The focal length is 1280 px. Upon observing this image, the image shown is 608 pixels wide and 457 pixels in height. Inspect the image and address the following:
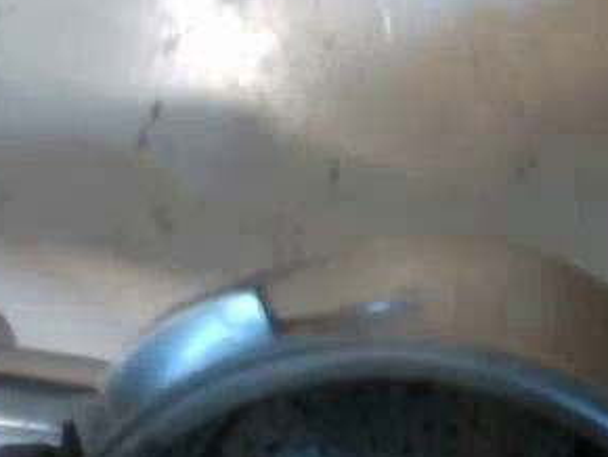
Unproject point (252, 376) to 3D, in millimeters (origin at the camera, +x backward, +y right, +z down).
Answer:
(-96, -4, 11)

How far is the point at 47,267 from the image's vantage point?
0.18 metres

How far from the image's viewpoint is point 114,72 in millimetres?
168

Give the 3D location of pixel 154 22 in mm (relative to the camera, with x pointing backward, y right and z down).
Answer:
(-165, -19, -26)

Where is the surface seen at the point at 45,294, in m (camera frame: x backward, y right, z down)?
(-0.182, -0.036, 0.009)

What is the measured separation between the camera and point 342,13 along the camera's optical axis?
0.519 feet

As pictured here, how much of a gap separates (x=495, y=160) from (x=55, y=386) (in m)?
0.06

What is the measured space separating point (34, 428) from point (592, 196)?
7.4cm

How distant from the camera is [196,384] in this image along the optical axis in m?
0.10

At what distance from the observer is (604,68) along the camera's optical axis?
15.3cm

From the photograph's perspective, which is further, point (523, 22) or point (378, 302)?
point (523, 22)

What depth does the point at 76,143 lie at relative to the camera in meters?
0.17

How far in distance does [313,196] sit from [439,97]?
2.2 centimetres

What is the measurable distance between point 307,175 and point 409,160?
14 mm

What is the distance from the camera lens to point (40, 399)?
0.13m

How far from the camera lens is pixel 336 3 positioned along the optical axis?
15.8cm

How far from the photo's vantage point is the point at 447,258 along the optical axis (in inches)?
4.33

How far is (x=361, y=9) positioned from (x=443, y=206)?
2.7cm

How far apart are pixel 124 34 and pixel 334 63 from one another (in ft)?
0.09

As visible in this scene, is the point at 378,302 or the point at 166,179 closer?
the point at 378,302
